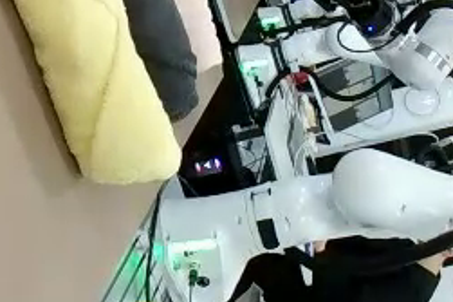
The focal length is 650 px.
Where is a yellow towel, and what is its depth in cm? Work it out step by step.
Position in the image: (85, 37)
Edge pixels: (38, 67), (131, 31)
Size in the image = sqrt((131 - 38)^2 + (67 - 31)^2) = 100 px
Physical size ≈ 7.4 cm
Distance from the camera = focal length * physical size / size in the image = 650 * 7.4 / 100 = 48.1 cm
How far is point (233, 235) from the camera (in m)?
1.020
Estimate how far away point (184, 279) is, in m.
1.028
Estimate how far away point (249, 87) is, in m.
2.117
